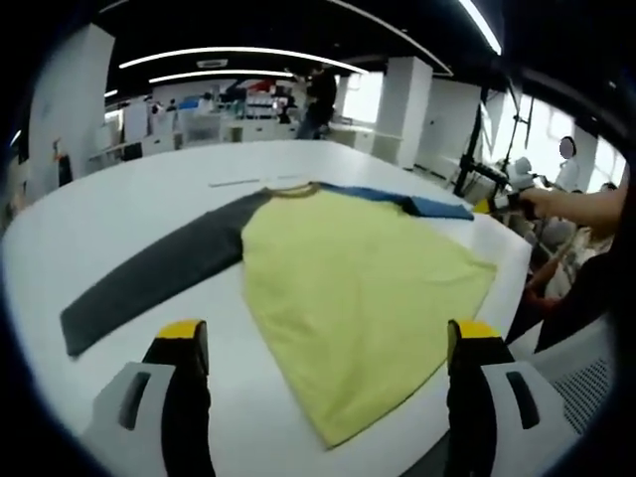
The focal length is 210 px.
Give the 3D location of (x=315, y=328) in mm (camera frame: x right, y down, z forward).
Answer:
(-11, 88, 182)

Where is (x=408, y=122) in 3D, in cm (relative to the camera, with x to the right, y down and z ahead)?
(174.0, -236.4, 380.8)

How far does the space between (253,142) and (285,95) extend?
495.6 cm

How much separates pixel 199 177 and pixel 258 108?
553.5 centimetres

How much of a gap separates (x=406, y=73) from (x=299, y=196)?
4741 mm

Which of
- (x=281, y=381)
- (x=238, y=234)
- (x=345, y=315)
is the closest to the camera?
(x=281, y=381)

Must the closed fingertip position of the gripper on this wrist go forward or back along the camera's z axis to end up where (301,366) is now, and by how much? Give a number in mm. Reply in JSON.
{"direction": "forward", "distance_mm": 25}

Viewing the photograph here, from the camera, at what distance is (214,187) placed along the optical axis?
42.7 centimetres

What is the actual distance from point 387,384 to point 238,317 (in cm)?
15.0

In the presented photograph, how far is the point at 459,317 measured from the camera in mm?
206

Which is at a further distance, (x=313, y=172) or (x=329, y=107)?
(x=329, y=107)

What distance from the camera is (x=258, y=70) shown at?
453.0cm

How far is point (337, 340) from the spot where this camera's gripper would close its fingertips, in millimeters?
68

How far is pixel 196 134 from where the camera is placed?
68.94 inches

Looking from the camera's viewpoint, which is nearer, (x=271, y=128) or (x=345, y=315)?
(x=345, y=315)

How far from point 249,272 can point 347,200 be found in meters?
0.269

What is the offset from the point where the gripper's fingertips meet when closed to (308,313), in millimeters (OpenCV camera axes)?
(-16, 27, 70)

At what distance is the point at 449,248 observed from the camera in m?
0.327

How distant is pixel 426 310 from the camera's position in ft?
0.700

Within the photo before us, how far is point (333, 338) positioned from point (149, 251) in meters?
0.273

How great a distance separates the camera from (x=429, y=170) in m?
4.537

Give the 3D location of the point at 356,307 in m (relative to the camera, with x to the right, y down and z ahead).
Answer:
(0.030, 0.076, 0.208)

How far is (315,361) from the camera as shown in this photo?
0.506 feet

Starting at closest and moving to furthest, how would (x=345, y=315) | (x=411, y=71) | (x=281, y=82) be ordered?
(x=345, y=315) < (x=411, y=71) < (x=281, y=82)

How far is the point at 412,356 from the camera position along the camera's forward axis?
16.4 cm

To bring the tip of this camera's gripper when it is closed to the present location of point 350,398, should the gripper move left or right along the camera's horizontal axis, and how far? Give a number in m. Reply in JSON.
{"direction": "right", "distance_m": 0.021}
